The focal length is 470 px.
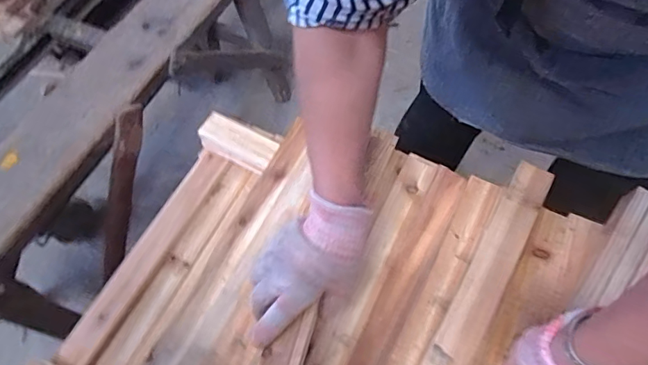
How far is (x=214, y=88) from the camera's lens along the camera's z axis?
4.515 feet

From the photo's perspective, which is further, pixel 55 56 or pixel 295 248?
pixel 55 56

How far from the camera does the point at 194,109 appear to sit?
1354 mm

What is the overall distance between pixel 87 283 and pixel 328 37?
1.024 m

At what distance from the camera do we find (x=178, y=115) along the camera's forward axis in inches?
52.72

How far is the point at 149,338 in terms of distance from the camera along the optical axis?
61.5cm

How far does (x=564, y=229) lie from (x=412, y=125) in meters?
0.305

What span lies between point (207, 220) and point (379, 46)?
39.0cm

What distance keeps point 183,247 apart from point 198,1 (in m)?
0.515

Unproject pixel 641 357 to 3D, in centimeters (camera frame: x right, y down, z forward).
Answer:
(21.2, 11.6, 33.0)

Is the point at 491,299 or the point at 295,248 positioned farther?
the point at 491,299

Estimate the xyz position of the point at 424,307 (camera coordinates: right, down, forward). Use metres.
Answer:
(0.115, 0.143, 0.553)

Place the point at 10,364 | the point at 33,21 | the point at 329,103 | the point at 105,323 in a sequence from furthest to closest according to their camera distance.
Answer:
the point at 33,21, the point at 10,364, the point at 105,323, the point at 329,103

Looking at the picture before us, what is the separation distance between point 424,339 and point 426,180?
19.6 cm

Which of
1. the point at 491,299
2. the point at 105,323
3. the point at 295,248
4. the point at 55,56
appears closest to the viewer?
the point at 295,248

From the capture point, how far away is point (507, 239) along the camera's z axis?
0.565 metres

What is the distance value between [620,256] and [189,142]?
42.49 inches

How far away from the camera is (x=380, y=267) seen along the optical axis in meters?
0.570

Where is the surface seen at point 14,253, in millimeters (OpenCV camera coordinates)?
(-456, 104, 677)

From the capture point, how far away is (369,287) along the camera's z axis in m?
0.560

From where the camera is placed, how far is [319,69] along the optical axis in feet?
1.350

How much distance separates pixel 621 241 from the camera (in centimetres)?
54.2

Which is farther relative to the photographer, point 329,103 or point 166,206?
point 166,206
